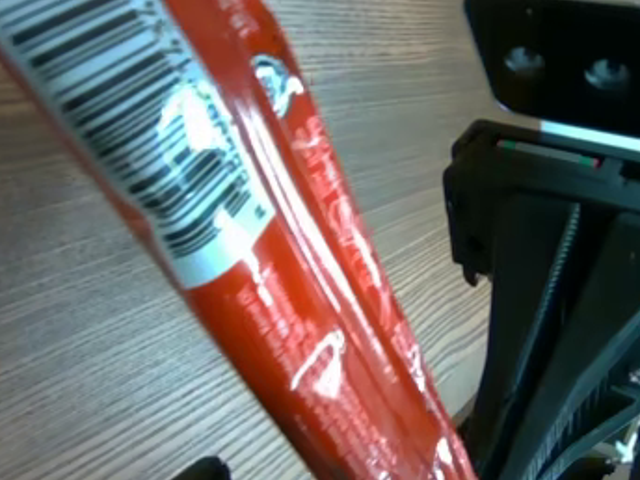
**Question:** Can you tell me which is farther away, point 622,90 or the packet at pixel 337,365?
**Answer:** point 622,90

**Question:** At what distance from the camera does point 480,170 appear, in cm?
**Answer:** 15.9 cm

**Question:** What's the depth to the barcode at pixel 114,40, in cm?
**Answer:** 5.9 cm

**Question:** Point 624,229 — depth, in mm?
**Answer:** 132 mm

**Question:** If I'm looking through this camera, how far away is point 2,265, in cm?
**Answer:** 20.9 cm

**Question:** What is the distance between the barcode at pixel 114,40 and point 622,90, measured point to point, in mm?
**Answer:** 98 mm

